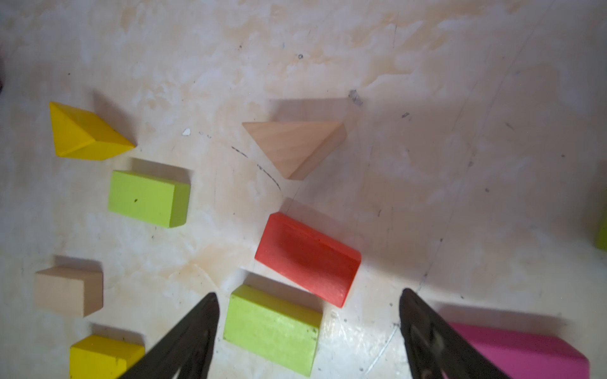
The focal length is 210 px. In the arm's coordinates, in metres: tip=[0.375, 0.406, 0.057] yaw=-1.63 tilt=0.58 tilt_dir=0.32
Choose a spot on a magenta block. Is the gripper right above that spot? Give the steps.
Magenta block: pixel (528, 356)
Spot straight below the gripper: (318, 282)
Error right in the image ≈ 0.098 m
Error up in the image ≈ -0.022 m
Image right, in the arm's axes = (cos(yaw), sin(yaw)) = (cos(-1.63), sin(-1.63)) = (-0.059, -0.998)
Image up, in the arm's axes = (-sin(yaw), cos(yaw)) = (0.998, -0.059)
Move = error right × image right + error up × image up = 0.098 × (-0.059, -0.998) + (-0.022) × (0.998, -0.059) = (-0.028, -0.097) m
New position = tip + move = (0.375, 0.406) + (-0.028, -0.097) = (0.347, 0.309) m
Length of the move = √((-0.028)² + (-0.097)²) = 0.101 m
Lined up (within 0.02 m)? 0.101 ≥ 0.02, so no
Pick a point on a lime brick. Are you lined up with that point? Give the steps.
Lime brick: pixel (275, 328)
Spot straight below the gripper: (318, 282)
Error right in the image ≈ -0.028 m
Error up in the image ≈ -0.030 m
Image right, in the arm's axes = (cos(yaw), sin(yaw)) = (cos(-1.63), sin(-1.63)) = (-0.059, -0.998)
Image up, in the arm's axes = (-sin(yaw), cos(yaw)) = (0.998, -0.059)
Move = error right × image right + error up × image up = -0.028 × (-0.059, -0.998) + (-0.030) × (0.998, -0.059) = (-0.028, 0.030) m
New position = tip + move = (0.375, 0.406) + (-0.028, 0.030) = (0.347, 0.436) m
Length of the move = √((-0.028)² + 0.030²) = 0.041 m
Lined up (within 0.02 m)? 0.041 ≥ 0.02, so no
